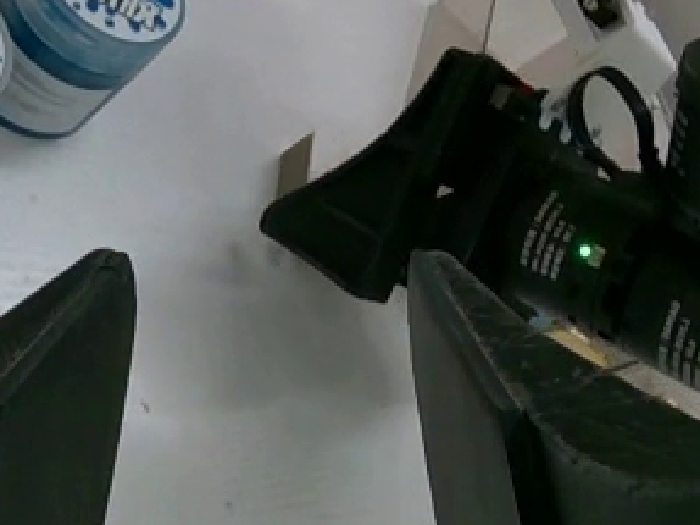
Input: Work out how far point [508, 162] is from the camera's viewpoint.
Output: 34.8 cm.
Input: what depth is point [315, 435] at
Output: 41.4 cm.
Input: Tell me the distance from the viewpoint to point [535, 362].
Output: 9.8 cm.
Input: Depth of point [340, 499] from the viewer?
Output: 40.9 cm.
